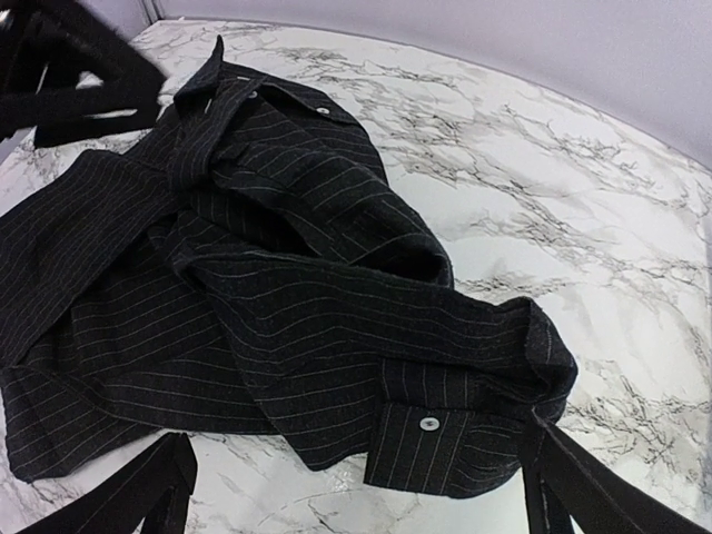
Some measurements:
How far from the camera would you say the point at x=197, y=191 is? -> 0.270 m.
distance from camera to the point at x=179, y=385? -> 0.226 m.
Distance of the point at x=300, y=511 from the lens? -> 0.208 m.
